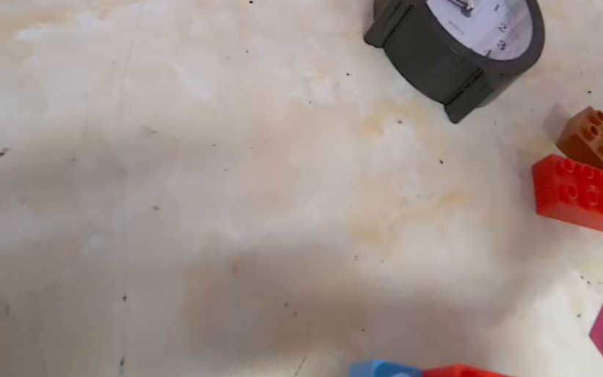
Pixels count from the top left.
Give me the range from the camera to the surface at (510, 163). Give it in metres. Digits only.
0.297
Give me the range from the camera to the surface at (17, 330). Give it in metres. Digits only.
0.194
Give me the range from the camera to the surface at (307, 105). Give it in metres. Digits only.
0.262
